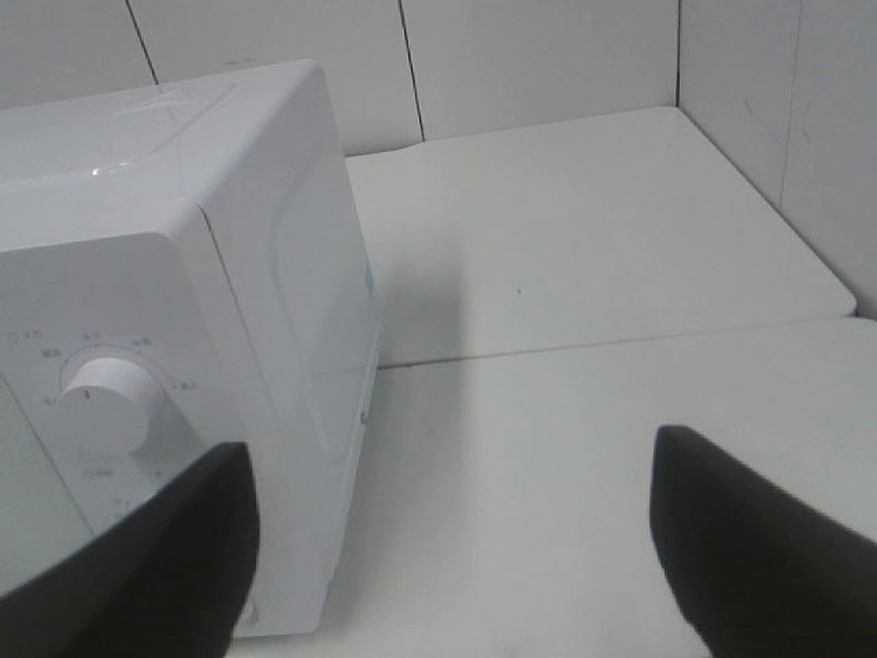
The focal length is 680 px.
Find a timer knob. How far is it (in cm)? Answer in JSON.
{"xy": [111, 403], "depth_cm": 26.9}
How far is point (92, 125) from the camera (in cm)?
37.1
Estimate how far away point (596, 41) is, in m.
0.873
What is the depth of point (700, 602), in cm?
10.0
